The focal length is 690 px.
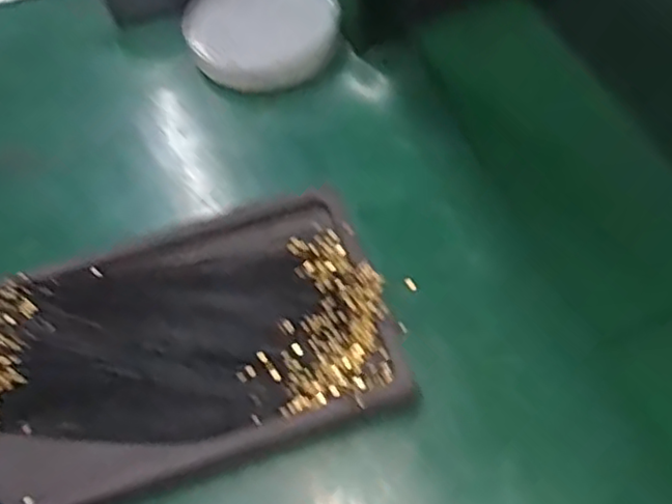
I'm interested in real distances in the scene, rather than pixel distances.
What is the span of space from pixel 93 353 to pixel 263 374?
0.10m

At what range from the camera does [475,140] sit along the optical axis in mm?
492

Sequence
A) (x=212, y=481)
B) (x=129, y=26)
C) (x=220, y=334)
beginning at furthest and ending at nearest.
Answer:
1. (x=129, y=26)
2. (x=220, y=334)
3. (x=212, y=481)

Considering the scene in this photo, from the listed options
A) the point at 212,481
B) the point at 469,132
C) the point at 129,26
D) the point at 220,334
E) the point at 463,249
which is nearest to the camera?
the point at 212,481

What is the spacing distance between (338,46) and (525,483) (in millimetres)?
340

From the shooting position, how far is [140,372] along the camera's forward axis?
38.7cm

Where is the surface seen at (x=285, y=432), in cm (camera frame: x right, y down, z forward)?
(-2.6, 9.6, 35.6)

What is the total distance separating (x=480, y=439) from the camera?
14.29 inches

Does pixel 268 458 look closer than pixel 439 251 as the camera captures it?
Yes

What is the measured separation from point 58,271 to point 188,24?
0.724 ft

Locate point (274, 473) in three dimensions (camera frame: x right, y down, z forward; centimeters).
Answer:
(-3.2, 11.5, 34.8)

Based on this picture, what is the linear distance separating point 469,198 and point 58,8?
0.35 metres

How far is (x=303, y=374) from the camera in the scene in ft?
1.23

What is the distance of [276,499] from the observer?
342 millimetres

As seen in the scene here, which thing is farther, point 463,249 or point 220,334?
point 463,249

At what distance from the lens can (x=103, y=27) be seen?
556mm

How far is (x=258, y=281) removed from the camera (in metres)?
0.41

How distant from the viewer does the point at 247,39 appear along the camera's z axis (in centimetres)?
53.1

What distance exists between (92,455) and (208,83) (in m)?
0.29

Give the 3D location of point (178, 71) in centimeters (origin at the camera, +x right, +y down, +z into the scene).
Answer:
(-11.2, -12.9, 53.7)

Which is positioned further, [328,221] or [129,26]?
[129,26]

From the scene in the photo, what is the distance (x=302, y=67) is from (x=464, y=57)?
12.3 cm

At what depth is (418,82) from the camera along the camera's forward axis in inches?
20.63
